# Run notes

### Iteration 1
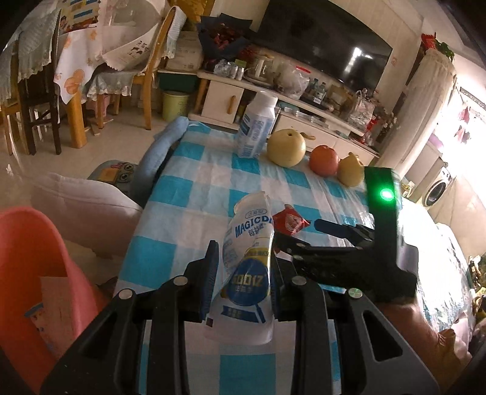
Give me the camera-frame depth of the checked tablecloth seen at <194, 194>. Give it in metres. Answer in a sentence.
From the lens, the checked tablecloth seen at <194, 194> is about 0.258 m away.
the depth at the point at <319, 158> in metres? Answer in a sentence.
Judging by eye, the point at <319, 158> is 0.391 m from the camera.
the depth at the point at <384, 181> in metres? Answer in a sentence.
Judging by eye, the point at <384, 181> is 0.113 m from the camera.

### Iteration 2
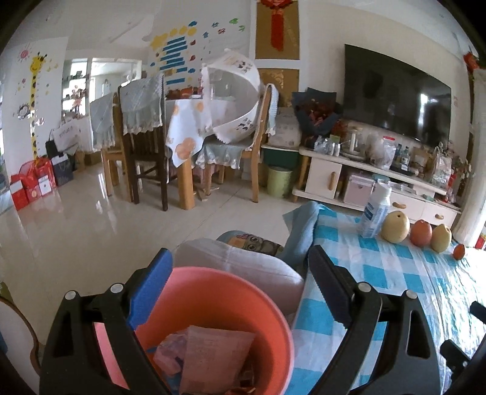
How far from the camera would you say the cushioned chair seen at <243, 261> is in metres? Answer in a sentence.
The scene depth at the cushioned chair seen at <243, 261> is 0.298 m.
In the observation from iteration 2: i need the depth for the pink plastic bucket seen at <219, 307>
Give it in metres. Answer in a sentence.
The estimated depth of the pink plastic bucket seen at <219, 307> from the camera is 0.226 m.
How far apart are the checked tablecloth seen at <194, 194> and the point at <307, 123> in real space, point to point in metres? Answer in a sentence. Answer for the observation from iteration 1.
The point at <307, 123> lies at a distance from the checked tablecloth seen at <194, 194> of about 1.316 m.
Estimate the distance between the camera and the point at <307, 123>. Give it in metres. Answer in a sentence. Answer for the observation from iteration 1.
The distance from the camera to the point at <307, 123> is 1.292 m.
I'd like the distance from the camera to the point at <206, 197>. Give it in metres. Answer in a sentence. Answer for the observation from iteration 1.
Seen from the camera, the point at <206, 197> lies at a depth of 0.261 m.
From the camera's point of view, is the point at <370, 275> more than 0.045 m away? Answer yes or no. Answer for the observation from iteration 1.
Yes
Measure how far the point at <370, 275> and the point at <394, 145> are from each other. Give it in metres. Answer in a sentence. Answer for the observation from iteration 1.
The point at <370, 275> and the point at <394, 145> are 1.941 m apart.
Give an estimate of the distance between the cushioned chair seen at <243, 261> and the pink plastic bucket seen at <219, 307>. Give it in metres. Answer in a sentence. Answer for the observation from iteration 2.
The direct distance between the cushioned chair seen at <243, 261> and the pink plastic bucket seen at <219, 307> works out to 0.092 m.
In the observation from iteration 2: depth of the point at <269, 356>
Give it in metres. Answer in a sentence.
From where the picture was taken, the point at <269, 356> is about 0.160 m away.
